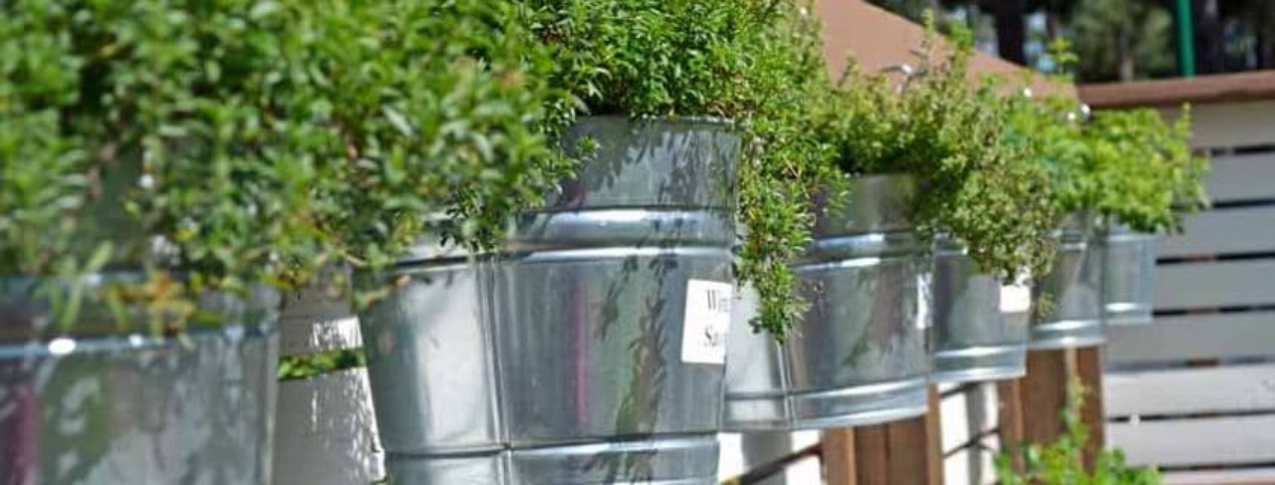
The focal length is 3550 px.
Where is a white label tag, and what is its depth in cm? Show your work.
Position in the image: (706, 322)
Endpoints: (702, 363), (711, 281)
Apparent span = √((711 − 702)² + (363 − 281)²) = 82 px
Real span ≈ 7.6 cm
Distance = focal length × real span / apparent span = 3550 × 7.6 / 82 = 329.0 cm
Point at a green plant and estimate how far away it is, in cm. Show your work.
Position in the image: (946, 154)
Endpoints: (853, 64), (1049, 260)
Apparent span = √((1049 − 853)² + (260 − 64)²) = 277 px
Real span ≈ 33.0 cm
Distance = focal length × real span / apparent span = 3550 × 33.0 / 277 = 422.9 cm
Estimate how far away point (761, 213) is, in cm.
340.0
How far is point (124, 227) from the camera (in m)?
2.61
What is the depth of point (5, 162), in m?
2.45
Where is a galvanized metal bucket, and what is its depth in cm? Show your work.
Position in the image: (844, 327)
Endpoints: (777, 429), (913, 182)
Apparent span = √((913 − 777)² + (429 − 182)²) = 282 px
Real span ≈ 32.4 cm
Distance = focal length × real span / apparent span = 3550 × 32.4 / 282 = 407.9 cm
